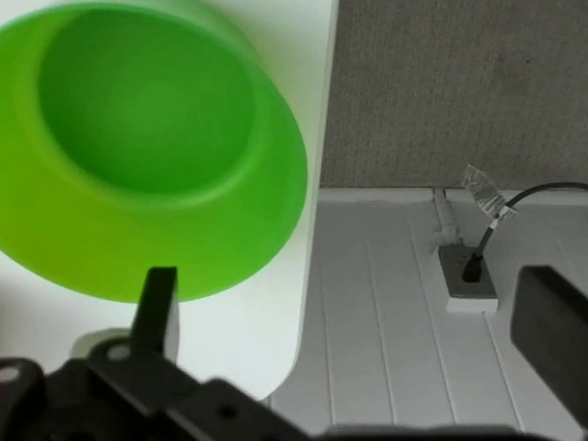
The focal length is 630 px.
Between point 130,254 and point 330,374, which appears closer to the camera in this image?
point 130,254

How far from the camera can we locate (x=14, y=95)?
0.213 metres

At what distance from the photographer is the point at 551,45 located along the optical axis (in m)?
1.047

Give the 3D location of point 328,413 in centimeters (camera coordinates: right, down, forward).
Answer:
(4.6, 27.0, 88.7)

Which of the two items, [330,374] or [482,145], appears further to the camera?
[482,145]

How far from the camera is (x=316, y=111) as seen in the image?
9.37 inches

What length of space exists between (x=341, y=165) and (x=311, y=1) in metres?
0.993

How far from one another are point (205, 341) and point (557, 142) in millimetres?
1004

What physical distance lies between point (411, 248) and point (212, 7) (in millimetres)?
956

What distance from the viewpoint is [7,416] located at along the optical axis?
92 mm

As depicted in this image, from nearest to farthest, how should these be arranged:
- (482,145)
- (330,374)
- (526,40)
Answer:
(330,374), (526,40), (482,145)

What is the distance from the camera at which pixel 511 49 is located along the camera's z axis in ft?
3.444

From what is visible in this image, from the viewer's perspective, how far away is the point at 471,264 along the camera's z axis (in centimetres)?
103.9

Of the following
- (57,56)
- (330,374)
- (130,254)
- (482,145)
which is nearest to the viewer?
(57,56)

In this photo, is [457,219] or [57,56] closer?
[57,56]

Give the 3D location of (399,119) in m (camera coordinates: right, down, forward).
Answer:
(0.185, -0.179, 1.133)

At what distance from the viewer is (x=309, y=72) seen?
0.226 meters

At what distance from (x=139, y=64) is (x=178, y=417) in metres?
0.162

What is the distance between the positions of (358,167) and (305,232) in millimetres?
931

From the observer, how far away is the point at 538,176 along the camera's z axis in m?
1.211

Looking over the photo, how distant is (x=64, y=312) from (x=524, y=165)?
104.8 cm

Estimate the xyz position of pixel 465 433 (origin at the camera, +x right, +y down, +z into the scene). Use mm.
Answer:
(26, 33, 100)

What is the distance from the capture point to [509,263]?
3.640 feet
